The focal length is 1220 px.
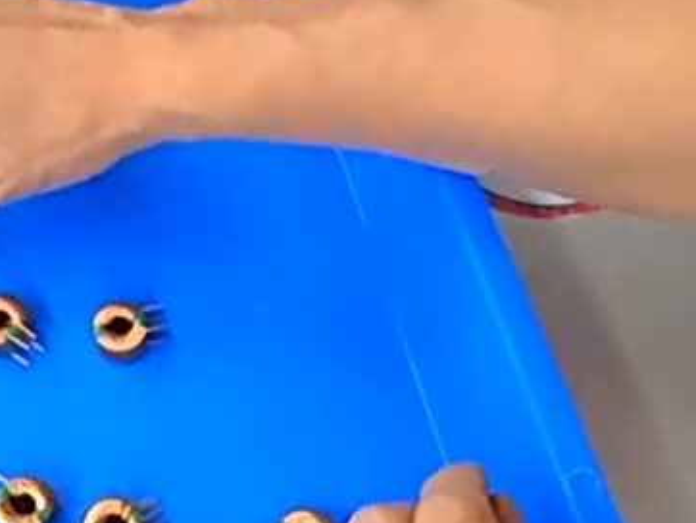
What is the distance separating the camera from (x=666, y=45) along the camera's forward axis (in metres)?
0.348

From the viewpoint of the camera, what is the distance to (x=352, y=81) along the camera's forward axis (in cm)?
38.0

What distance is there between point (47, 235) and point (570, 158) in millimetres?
204

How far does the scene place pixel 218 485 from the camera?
42.6 cm

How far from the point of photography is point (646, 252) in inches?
18.15

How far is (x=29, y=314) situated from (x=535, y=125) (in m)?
0.201

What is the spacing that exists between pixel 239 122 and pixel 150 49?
3.8 centimetres

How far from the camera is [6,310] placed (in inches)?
17.38

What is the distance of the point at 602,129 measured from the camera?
365 millimetres

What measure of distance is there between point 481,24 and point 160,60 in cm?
10.4

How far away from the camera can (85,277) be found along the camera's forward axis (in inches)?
18.12

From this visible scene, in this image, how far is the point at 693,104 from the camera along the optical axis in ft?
1.149

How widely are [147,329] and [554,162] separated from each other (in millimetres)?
163

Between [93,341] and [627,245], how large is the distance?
201mm

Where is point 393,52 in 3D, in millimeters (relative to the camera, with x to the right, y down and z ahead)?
(13, -63, 377)

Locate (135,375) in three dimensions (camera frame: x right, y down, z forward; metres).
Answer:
(-0.079, 0.042, 0.443)

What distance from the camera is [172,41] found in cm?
39.8

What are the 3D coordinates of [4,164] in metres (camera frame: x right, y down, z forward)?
(-0.121, -0.034, 0.421)
